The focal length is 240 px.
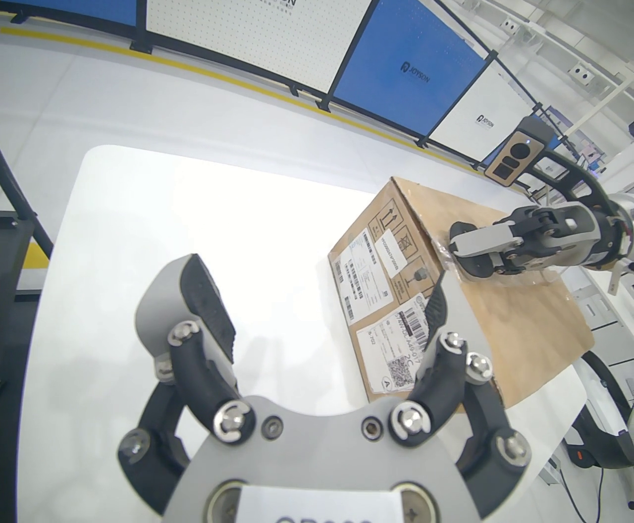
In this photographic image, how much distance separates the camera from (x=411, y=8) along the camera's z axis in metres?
1.749

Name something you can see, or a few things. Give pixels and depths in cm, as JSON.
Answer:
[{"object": "box", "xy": [514, 317], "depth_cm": 22.9}]

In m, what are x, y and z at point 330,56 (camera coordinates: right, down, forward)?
(0.060, -1.765, 1.949)

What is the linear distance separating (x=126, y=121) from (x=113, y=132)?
12.5 cm

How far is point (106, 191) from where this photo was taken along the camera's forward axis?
277mm

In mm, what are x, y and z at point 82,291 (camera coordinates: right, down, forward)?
(-234, 29, 217)

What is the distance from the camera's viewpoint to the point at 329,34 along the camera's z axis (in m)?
1.808

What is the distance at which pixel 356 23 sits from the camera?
1768mm

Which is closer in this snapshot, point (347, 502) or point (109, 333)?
point (347, 502)

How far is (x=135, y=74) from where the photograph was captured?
1.382 m

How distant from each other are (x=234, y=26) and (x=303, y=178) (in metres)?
1.277

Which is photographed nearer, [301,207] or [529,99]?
[301,207]

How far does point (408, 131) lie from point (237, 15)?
2127 millimetres

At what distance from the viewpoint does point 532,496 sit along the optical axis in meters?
1.014

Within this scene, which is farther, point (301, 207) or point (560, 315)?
point (301, 207)

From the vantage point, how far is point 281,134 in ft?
5.695

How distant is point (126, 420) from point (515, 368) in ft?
1.092

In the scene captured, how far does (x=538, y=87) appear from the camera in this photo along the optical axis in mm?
3386
